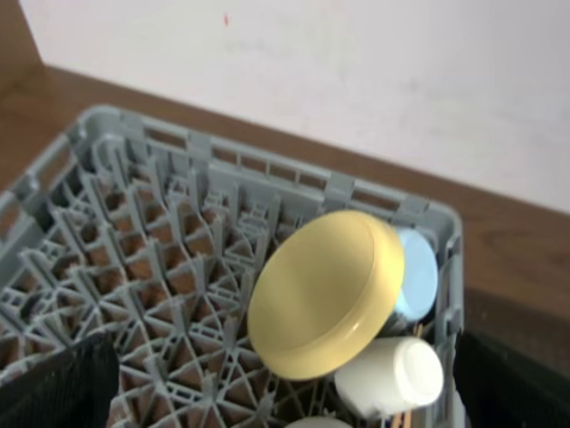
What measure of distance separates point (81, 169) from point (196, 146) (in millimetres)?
154

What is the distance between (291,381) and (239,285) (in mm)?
125

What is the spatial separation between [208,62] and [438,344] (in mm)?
509

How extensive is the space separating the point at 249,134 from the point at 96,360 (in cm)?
58.1

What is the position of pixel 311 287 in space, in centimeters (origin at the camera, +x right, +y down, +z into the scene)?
(2.5, 7.0, 36.9)

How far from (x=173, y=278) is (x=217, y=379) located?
134 millimetres

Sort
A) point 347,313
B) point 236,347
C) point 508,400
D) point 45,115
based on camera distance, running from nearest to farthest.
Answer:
1. point 508,400
2. point 347,313
3. point 236,347
4. point 45,115

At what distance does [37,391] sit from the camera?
7.4cm

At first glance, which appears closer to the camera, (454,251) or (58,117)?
(454,251)

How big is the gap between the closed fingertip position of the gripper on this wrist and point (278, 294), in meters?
0.306

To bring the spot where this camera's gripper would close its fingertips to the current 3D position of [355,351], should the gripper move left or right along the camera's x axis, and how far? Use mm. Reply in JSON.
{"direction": "right", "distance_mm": 58}

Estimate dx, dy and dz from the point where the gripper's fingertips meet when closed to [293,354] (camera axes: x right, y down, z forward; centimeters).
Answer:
(0.9, 8.6, 23.3)

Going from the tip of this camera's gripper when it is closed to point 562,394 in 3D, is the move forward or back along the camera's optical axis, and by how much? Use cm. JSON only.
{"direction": "back", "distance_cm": 2.9}

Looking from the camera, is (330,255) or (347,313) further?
(330,255)

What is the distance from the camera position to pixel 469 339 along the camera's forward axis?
9.6 centimetres

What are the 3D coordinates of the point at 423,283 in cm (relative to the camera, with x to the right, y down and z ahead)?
(15.0, 7.5, 41.9)

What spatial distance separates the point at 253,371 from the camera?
401mm

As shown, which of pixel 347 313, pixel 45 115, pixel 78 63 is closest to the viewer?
pixel 347 313

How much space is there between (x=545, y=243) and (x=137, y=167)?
628mm

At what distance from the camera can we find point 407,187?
24.64 inches

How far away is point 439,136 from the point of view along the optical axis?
1.947ft

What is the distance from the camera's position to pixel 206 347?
0.422 m

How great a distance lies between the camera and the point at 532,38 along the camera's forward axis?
0.463 m

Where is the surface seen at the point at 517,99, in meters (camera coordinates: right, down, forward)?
(0.315, -0.156, 0.522)

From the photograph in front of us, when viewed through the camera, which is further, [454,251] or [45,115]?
[45,115]

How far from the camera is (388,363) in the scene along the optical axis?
0.345 meters

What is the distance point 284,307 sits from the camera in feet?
1.230
